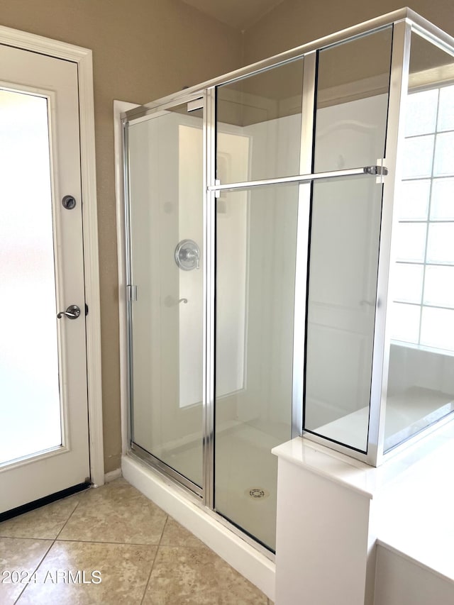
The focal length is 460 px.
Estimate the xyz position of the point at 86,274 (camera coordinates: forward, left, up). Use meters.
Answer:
(2.31, 0.70, 0.14)

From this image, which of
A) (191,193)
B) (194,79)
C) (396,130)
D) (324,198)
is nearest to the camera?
(396,130)

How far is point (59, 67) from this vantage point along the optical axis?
211 cm

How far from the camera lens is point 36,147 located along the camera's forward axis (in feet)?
6.93

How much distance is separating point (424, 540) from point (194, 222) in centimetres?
148

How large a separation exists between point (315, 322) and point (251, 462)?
84cm

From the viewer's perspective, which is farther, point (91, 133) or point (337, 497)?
point (91, 133)

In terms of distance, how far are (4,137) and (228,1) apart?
57.8 inches

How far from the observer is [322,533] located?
1.42 m

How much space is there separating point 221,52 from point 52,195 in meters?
1.38

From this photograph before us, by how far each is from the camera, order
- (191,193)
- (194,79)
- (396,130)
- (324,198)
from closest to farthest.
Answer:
(396,130) < (324,198) < (191,193) < (194,79)

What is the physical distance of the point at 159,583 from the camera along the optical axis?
182 cm

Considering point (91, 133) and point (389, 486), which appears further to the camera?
point (91, 133)

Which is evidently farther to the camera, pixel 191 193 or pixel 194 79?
pixel 194 79

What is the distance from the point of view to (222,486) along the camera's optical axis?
6.71ft

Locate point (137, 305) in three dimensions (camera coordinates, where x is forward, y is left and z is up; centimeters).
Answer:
(246, 47, -2)

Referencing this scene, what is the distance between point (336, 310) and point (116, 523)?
146cm

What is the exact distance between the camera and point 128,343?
2.52 meters

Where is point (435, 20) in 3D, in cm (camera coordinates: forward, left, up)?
(192, -86, 116)

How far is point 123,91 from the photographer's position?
2344 mm

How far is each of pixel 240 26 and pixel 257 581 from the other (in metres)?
2.90

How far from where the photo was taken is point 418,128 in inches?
54.7

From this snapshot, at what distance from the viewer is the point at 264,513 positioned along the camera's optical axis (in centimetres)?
189
